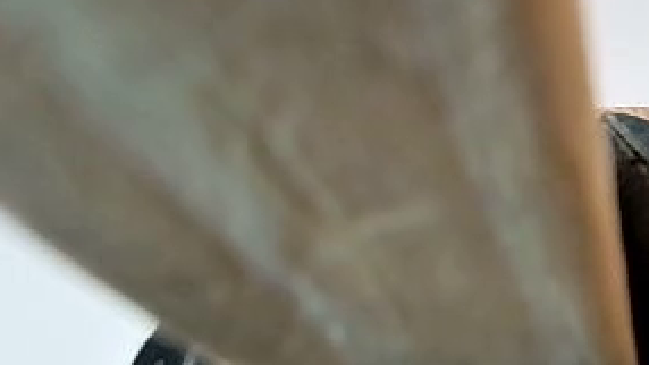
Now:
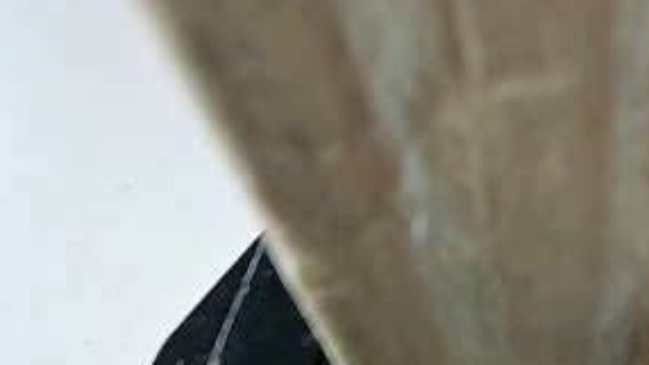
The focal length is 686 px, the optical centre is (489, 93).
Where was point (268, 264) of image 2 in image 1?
on the gripper
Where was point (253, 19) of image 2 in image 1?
moved
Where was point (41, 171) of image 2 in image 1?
hidden
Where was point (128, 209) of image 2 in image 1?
hidden
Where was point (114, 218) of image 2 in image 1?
hidden
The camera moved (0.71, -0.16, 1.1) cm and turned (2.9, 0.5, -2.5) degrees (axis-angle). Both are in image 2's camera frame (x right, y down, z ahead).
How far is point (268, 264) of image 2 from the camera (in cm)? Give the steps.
Same point in image 1: it moves with the camera, so can't triangulate
Depth by eye ~ 6.6 cm
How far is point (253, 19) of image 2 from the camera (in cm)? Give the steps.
Same point in image 1: it moved, so can't triangulate
Depth by eye ~ 4.5 cm
